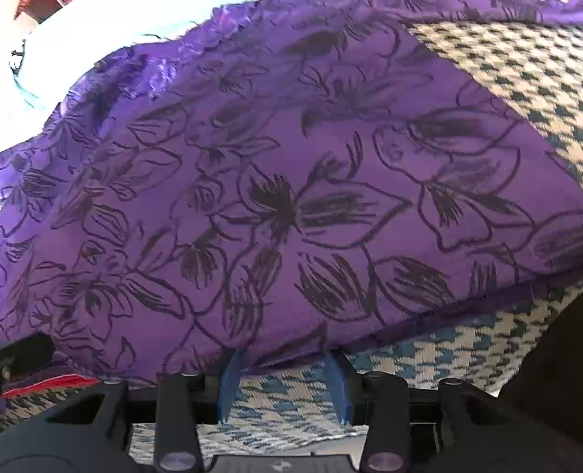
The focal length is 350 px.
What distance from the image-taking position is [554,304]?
15.7 cm

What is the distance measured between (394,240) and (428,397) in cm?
9.1

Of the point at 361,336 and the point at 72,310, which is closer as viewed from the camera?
the point at 361,336

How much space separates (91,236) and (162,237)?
0.072 metres

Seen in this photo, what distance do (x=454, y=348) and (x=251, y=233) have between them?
0.419ft

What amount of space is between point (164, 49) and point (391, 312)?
18.25 inches

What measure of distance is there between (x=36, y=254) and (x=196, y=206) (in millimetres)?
153

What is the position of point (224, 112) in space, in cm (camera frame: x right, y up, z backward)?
(-5.2, 9.8, -26.2)

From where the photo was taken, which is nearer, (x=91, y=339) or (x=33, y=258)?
(x=91, y=339)

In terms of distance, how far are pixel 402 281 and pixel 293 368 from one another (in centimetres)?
6.9

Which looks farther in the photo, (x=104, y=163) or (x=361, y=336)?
(x=104, y=163)

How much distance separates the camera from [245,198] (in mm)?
196

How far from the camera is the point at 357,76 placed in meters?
0.235

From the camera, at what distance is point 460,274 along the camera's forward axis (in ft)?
0.486

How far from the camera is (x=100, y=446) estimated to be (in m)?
0.050

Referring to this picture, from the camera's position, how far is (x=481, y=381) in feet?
0.662

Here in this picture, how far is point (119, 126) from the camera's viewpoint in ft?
1.032

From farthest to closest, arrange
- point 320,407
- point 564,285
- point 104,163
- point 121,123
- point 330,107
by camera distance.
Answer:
point 121,123 > point 104,163 > point 330,107 > point 320,407 > point 564,285

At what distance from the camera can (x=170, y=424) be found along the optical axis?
6.3 centimetres

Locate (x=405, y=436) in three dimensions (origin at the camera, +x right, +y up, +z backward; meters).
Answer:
(0.023, -0.039, -0.060)

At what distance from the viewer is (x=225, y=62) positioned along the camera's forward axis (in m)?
0.331

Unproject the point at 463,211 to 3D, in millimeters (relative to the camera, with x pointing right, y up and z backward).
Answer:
(82, 14, -156)

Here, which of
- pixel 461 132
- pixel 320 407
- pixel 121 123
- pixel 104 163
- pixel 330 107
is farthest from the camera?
pixel 121 123
